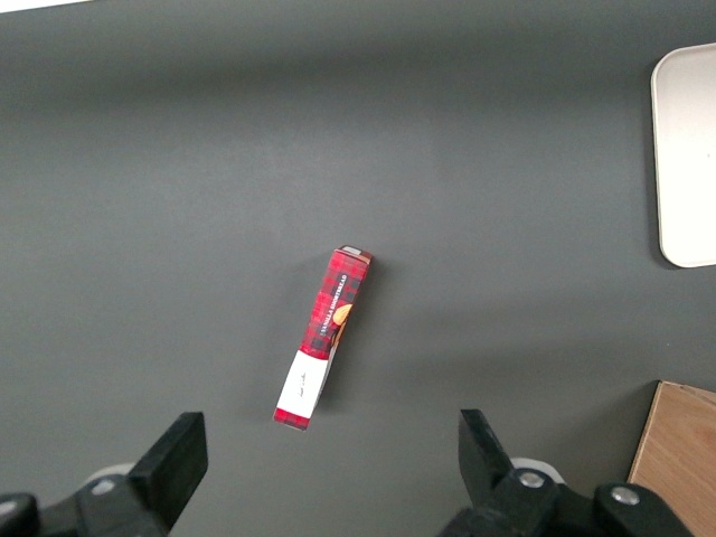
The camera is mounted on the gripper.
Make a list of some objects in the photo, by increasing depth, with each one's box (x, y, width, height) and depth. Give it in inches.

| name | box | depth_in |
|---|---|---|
| red plaid box | [274, 246, 99, 184] | 19.1 |
| wooden block | [629, 381, 87, 156] | 20.4 |
| white plastic tray | [651, 44, 65, 223] | 21.0 |

